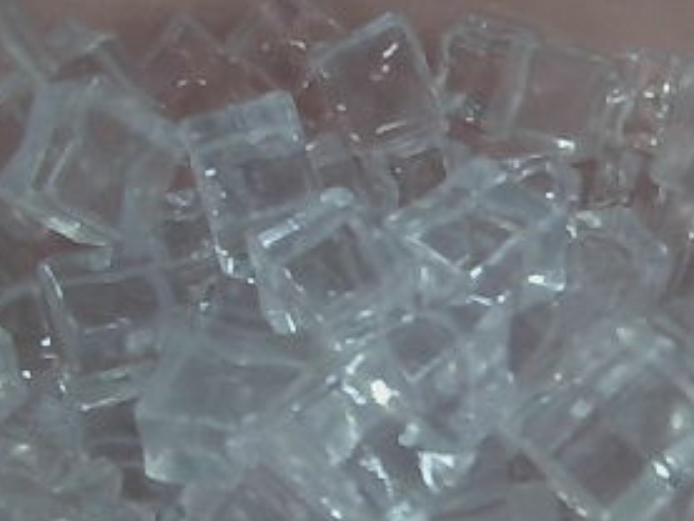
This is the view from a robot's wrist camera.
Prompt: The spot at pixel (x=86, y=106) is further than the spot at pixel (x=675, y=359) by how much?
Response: 4.9cm, approximately.

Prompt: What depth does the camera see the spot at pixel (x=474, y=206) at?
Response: The spot at pixel (x=474, y=206) sits about 20.8cm away.

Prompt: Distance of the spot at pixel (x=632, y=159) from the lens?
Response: 22.5cm, roughly.

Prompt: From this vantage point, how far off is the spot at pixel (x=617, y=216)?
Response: Its depth is about 20.9cm.

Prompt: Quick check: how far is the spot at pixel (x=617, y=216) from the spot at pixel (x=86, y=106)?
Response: The distance is about 9.9cm.

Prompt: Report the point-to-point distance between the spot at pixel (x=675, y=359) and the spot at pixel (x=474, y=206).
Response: Around 5.1cm, point to point.

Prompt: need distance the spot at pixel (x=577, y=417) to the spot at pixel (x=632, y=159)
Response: They're about 7.2cm apart.

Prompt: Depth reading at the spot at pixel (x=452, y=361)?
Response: Maybe 18.6cm.

